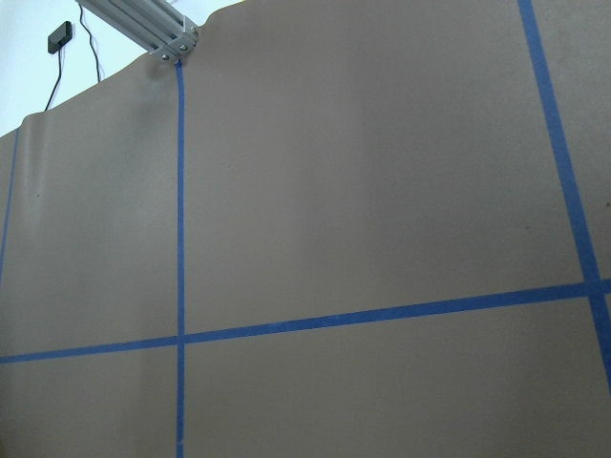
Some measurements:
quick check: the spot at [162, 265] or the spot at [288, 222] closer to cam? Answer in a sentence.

Out of the spot at [162, 265] and the spot at [288, 222], closest to the camera is the spot at [288, 222].

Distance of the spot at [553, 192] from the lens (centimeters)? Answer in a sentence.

The distance from the camera to the spot at [553, 192] comes out to 33.6 cm.

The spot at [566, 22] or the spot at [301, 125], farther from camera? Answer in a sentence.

Given the spot at [566, 22] and the spot at [301, 125], the farther one from the lens is the spot at [301, 125].

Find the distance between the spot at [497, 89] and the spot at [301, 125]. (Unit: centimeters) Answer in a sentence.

The spot at [497, 89] and the spot at [301, 125] are 19.3 cm apart.

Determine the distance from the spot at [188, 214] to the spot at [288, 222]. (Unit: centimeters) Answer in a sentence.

Taking depth into account, the spot at [188, 214] and the spot at [288, 222] are 14.3 cm apart.

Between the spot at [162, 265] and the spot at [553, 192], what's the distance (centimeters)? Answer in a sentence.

The real-world distance between the spot at [162, 265] and the spot at [553, 192] is approximately 41.5 cm.

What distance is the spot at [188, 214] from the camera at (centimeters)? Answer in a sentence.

The spot at [188, 214] has a depth from the camera of 52.5 cm.

